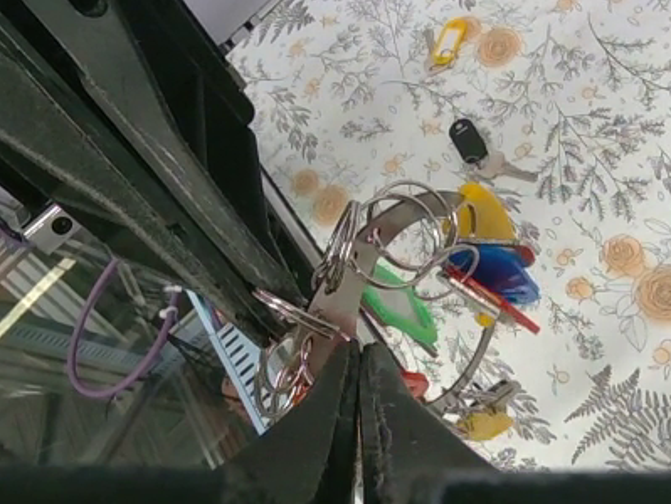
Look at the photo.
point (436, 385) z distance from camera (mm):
497
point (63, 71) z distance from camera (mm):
147
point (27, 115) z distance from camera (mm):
143
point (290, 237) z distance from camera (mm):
602
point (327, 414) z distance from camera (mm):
99
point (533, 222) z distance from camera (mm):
504
